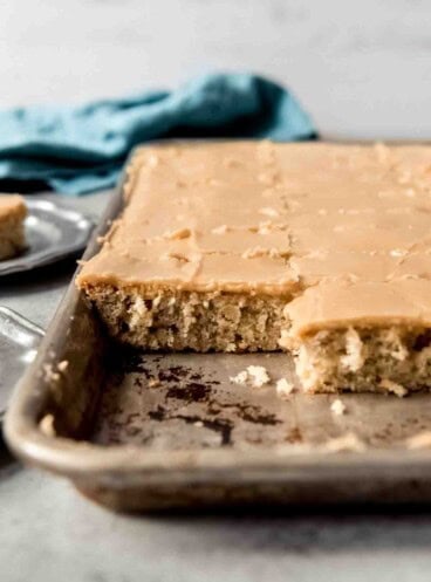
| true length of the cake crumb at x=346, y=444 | 1.3 centimeters |
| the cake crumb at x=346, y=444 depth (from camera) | 49.8 centimeters |
